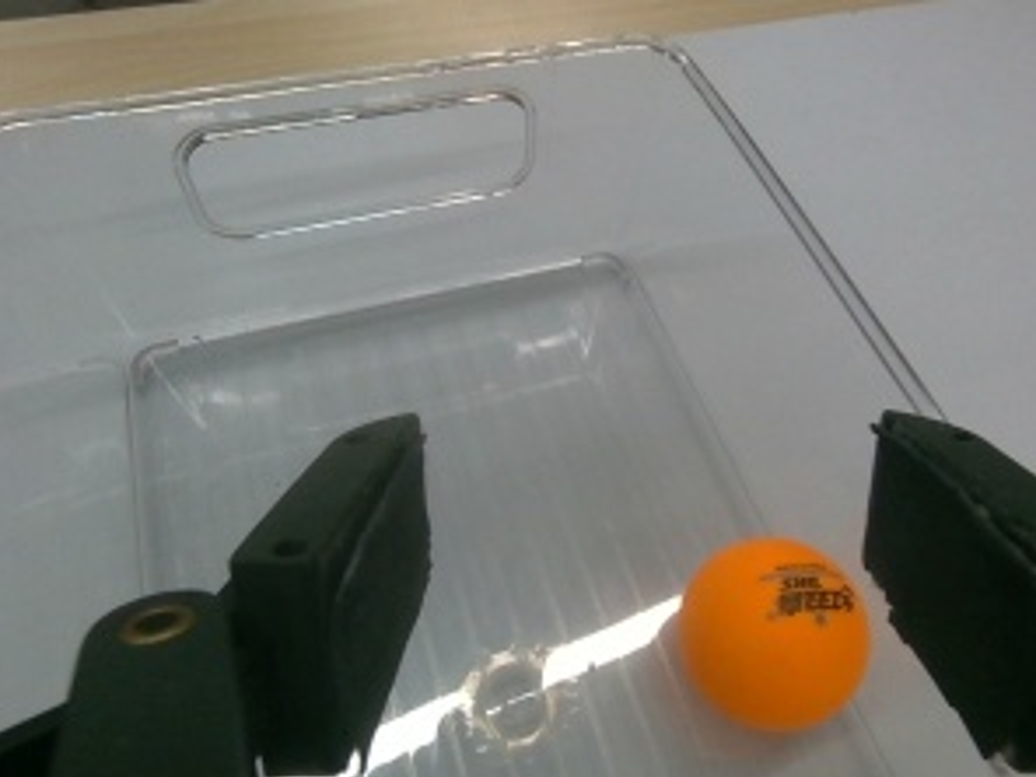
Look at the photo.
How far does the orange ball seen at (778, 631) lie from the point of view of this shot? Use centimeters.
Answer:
14.9 centimeters
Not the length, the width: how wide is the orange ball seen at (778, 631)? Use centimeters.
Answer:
3.8 centimeters
